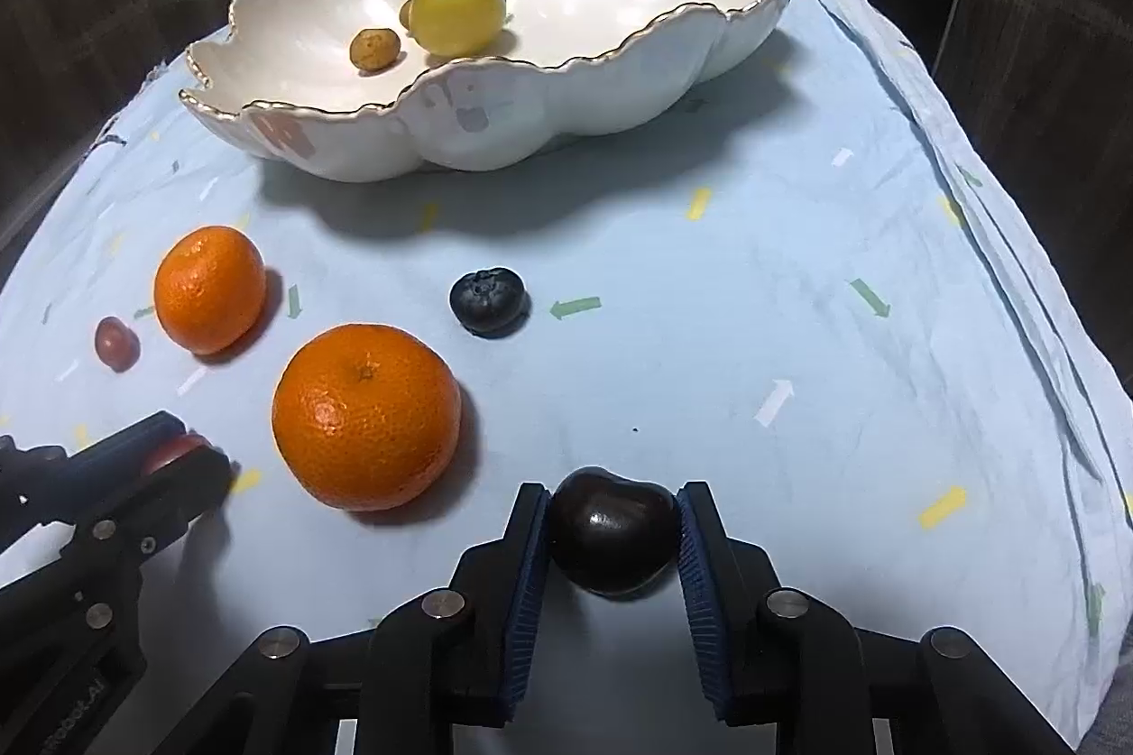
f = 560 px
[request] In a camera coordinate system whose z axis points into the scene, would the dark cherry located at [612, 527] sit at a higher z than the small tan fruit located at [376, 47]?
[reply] no
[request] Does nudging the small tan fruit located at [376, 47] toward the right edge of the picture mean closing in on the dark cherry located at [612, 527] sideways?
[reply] yes
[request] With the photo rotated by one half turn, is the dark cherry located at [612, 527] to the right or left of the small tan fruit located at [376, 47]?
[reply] left
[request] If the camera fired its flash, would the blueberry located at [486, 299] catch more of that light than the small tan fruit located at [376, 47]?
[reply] yes
